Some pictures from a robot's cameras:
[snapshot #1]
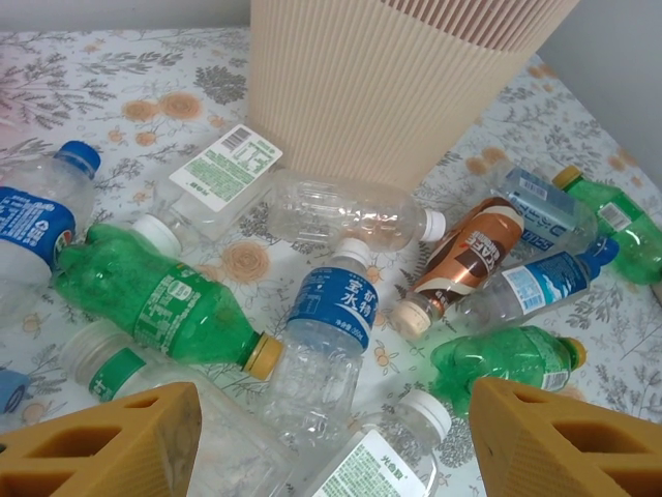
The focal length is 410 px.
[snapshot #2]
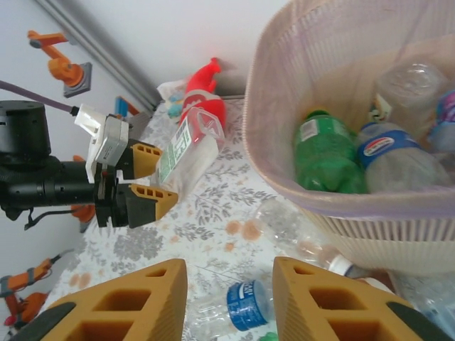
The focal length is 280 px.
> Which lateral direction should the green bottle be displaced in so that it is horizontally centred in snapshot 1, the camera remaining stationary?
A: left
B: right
B
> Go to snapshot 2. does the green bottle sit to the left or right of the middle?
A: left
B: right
B
